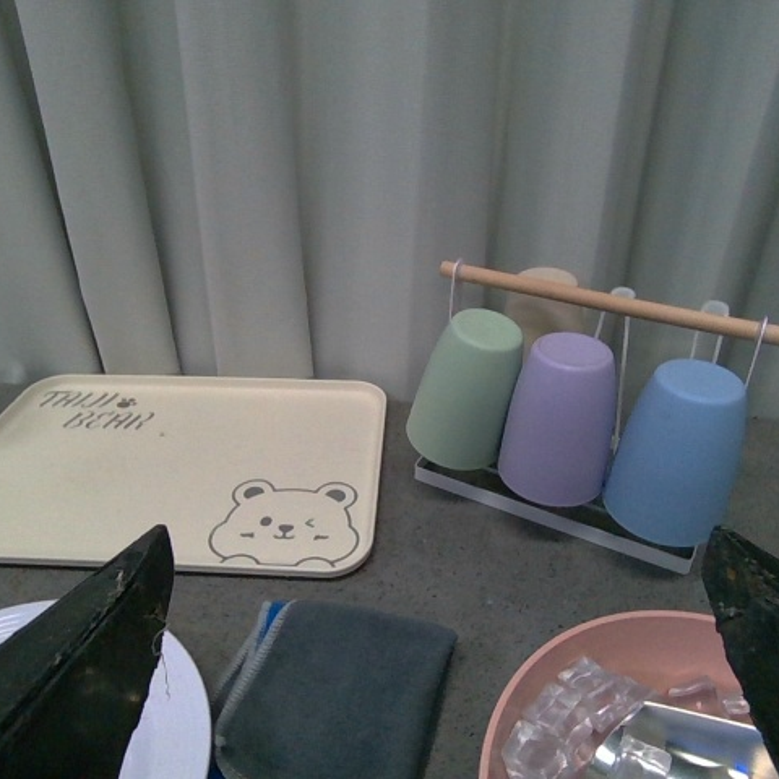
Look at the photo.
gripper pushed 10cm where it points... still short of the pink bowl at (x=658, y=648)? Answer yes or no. Yes.
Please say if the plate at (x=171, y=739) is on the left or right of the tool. Left.
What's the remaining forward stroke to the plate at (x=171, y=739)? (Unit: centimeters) 12.8cm.
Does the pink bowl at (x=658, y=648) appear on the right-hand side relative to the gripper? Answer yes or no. Yes.
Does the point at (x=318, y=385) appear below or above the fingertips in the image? Above.
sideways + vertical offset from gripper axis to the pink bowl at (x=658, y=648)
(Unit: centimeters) Right 13.4cm, down 19.9cm.
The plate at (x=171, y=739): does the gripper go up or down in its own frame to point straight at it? Down.
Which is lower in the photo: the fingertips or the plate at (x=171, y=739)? The plate at (x=171, y=739).
